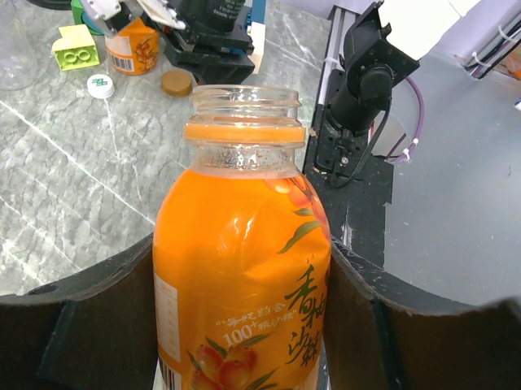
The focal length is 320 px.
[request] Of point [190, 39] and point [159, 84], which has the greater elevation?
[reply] Point [190, 39].
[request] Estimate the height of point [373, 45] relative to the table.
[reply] 5.7 inches.
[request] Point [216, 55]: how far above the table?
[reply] 4.3 inches.
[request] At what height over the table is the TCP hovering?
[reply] 7.4 inches.
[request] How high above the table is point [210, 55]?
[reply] 4.4 inches.
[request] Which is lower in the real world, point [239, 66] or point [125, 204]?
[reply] Point [125, 204].
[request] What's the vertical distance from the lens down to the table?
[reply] 12.8 inches.
